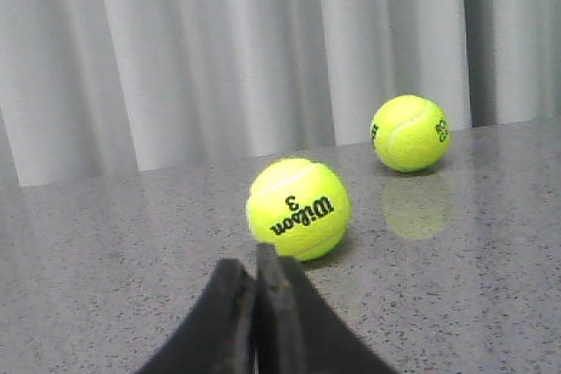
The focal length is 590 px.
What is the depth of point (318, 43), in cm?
64.9
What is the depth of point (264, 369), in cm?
11.0
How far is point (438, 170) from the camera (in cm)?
52.7
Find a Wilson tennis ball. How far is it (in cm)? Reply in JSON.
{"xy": [299, 209], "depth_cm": 36.4}
